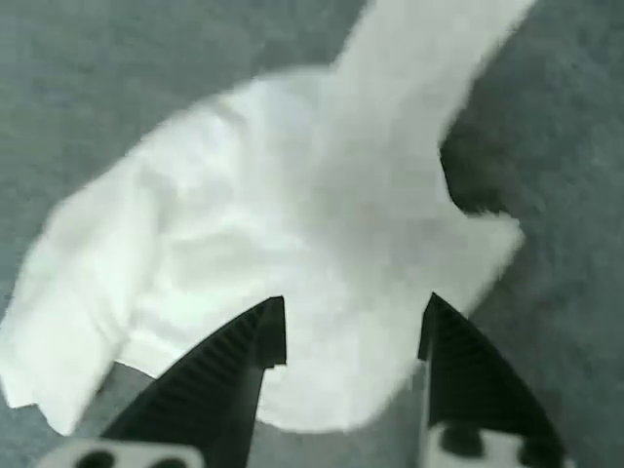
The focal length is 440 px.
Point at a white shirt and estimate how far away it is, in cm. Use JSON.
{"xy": [292, 224], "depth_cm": 25.3}
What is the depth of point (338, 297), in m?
0.247
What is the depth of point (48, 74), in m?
0.305
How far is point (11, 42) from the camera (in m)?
0.316
